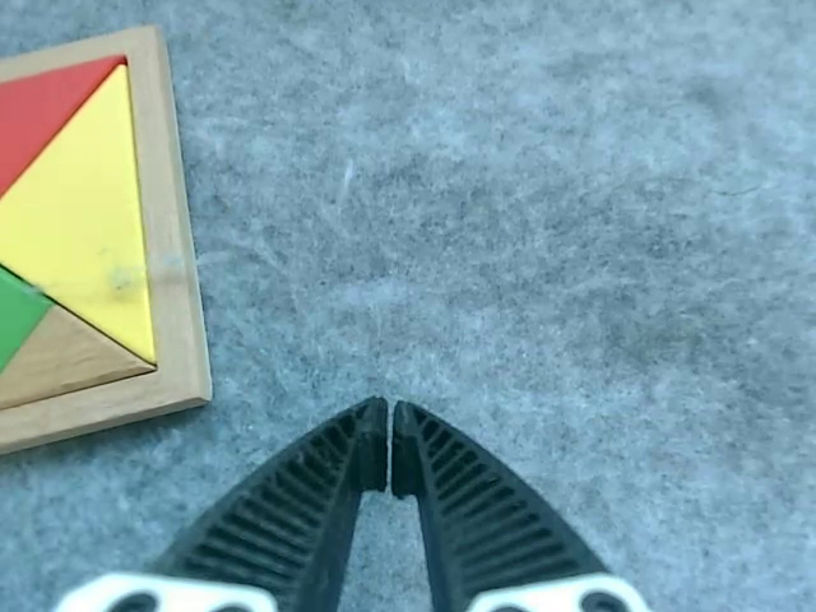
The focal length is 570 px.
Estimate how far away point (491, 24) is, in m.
0.18
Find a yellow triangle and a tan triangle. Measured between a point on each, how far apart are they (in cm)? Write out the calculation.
Yellow triangle: at (72, 239), depth ≈ 15.7 cm
Tan triangle: at (66, 357), depth ≈ 14.7 cm
Offset across the image ≈ 3.2 cm
Depth offset = 15.7 - 14.7 = 1.0 cm
Straight-line distance = √(offset across the image² + depth offset²) = √(3.2² + 1.0²) = 3.4 cm
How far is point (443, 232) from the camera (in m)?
0.16
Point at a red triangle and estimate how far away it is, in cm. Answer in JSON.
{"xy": [38, 105], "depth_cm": 17.0}
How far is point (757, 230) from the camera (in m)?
0.15
